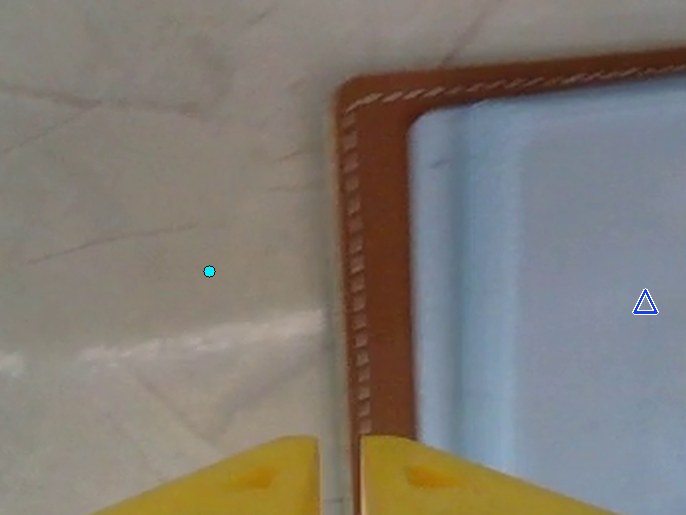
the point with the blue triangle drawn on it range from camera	0.119 m
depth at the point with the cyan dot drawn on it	0.115 m
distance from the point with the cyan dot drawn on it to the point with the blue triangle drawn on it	0.065 m
